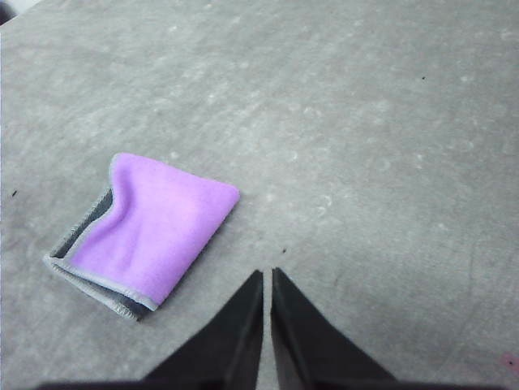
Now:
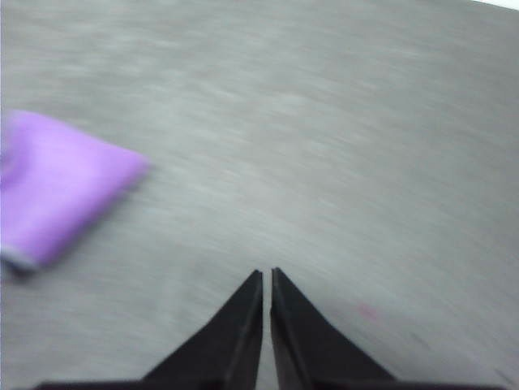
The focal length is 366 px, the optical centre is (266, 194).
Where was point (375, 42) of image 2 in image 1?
[465, 28]
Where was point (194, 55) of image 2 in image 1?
[270, 73]
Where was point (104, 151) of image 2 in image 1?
[200, 187]
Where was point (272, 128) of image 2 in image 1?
[361, 142]
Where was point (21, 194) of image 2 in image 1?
[132, 235]
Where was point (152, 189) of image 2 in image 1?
[247, 219]
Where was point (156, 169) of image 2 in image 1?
[249, 198]
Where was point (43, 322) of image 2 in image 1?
hidden
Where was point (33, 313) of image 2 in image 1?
[154, 351]
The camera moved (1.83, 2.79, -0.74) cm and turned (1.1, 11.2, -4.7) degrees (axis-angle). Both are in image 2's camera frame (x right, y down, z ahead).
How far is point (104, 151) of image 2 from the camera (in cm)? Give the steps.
In image 1: (200, 187)
Lens distortion: small
Without the rotation = (200, 187) rotated by (-1.1, -11.2, 4.7) degrees = (123, 185)
Shift in y = 185 − 151 = 34 px
Pixels from centre = 185 − 194 = -9 px
Depth = (focal length × move down − pixels from centre × move ahead) / shift = (366 × 2.79 − (-9) × (-0.74)) / 34 = (1021.14 − 6.66) / 34 = 1014.48 / 34 = 29.8 cm
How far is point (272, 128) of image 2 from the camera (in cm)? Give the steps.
In image 1: (361, 142)
Lens distortion: small
Without the rotation = (361, 142) rotated by (-1.1, -11.2, 4.7) degrees = (291, 155)
Shift in y = 155 − 128 = 27 px
Pixels from centre = 155 − 194 = -39 px
Depth = (focal length × move down − pixels from centre × move ahead) / shift = (366 × 2.79 − (-39) × (-0.74)) / 27 = (1021.14 − 28.86) / 27 = 992.28 / 27 = 36.8 cm
